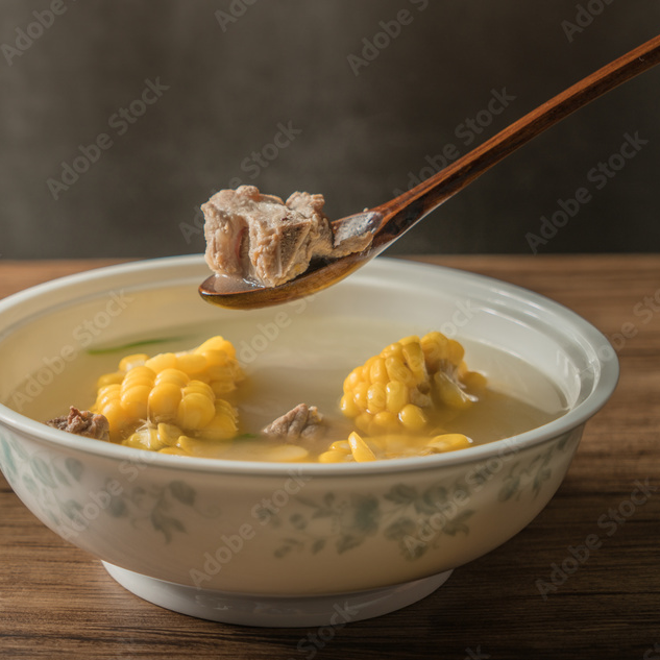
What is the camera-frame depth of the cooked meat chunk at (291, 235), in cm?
86.4
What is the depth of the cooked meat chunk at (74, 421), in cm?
84.3
